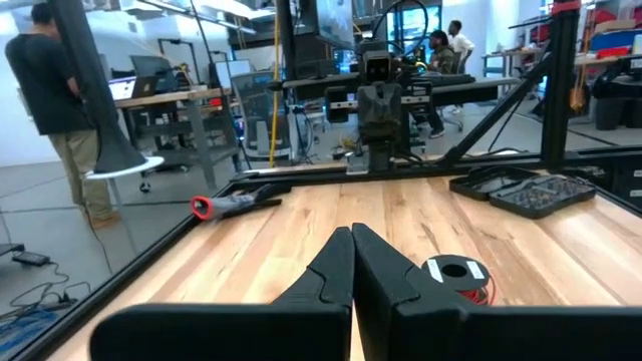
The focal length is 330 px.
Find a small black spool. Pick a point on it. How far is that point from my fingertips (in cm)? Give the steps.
Where the fingertips would meet: pixel (353, 240), depth ≈ 11.0 cm
Small black spool: pixel (453, 270), depth ≈ 36.3 cm
Forward = object depth - fingertip depth = 36.3 - 11.0 = 25.3 cm
Right of the fingertips ≈ 13.6 cm
Down from the fingertips ≈ 7.8 cm
Distance = √(forward² + right² + down²) = √(25.3² + 13.6² + 7.8²) = 29.8 cm
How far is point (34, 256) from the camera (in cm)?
243.9
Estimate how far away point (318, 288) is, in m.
0.06
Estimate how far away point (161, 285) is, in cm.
46.3
